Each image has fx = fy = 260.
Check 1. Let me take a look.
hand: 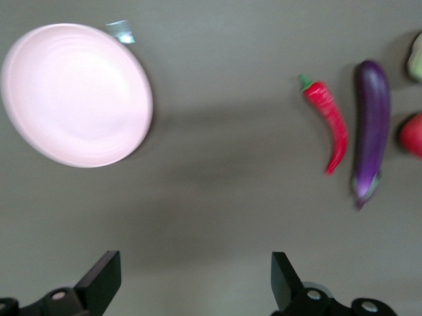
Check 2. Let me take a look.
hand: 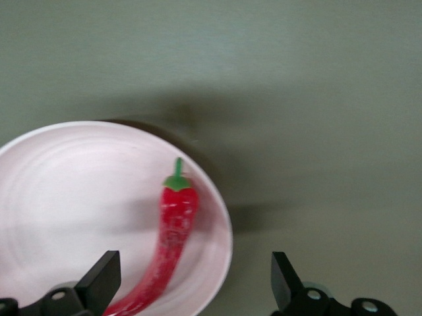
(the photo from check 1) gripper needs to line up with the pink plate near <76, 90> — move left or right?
Left
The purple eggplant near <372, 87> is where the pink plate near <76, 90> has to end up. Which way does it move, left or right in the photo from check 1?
Right
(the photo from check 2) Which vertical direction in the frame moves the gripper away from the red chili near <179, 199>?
Down
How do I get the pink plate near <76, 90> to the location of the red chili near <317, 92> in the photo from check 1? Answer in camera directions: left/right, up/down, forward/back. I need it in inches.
Right 13.9 in, down 0.1 in, forward 0.2 in
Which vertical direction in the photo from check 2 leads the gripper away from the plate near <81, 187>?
Down
